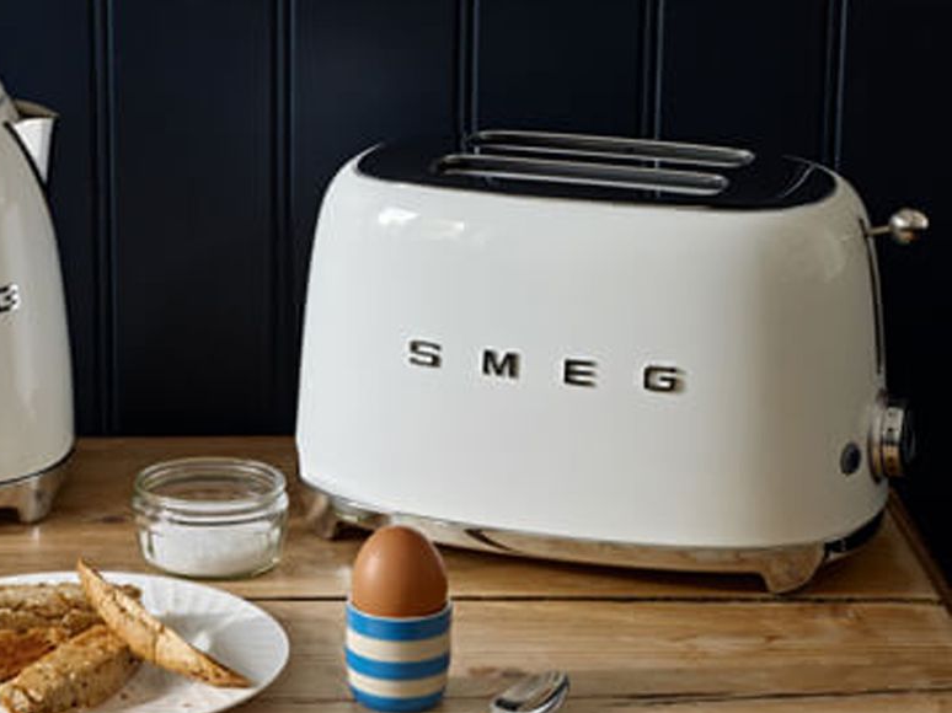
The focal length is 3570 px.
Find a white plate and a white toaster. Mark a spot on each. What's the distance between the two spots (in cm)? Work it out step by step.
White plate: pixel (145, 689), depth ≈ 162.4 cm
White toaster: pixel (599, 353), depth ≈ 170.0 cm
Difference in the image plane ≈ 26.5 cm
Depth difference = 170.0 − 162.4 = 7.6 cm
Distance = √(difference in the image plane² + depth difference²) = √(26.5² + 7.6²) = 27.6 cm
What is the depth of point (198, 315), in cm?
198.8
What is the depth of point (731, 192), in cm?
170.8
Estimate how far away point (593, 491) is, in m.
1.722
